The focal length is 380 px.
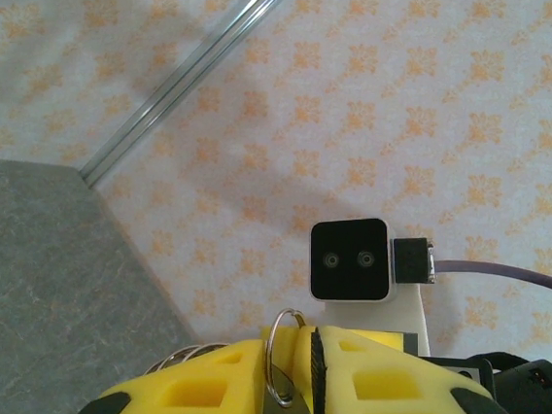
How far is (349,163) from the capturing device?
0.640 meters

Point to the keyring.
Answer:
(291,310)

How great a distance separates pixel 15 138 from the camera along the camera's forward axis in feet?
1.935

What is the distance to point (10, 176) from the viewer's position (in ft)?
1.947

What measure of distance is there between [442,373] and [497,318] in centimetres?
60.6

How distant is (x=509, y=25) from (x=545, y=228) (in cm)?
31.0

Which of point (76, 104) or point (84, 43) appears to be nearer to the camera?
point (84, 43)

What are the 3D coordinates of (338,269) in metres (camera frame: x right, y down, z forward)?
(0.032, 0.032, 0.196)

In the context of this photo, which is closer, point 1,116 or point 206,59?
point 1,116

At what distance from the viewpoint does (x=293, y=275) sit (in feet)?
2.175

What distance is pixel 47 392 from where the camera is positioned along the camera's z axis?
41.9 cm

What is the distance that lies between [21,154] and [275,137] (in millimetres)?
417

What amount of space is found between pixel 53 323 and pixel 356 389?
1.708 feet

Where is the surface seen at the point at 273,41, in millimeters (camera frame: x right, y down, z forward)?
(-4, -297, 683)

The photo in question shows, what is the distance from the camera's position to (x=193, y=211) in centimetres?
72.3

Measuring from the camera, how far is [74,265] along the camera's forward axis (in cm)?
57.2

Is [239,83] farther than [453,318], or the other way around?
[239,83]

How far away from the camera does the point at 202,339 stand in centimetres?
71.1
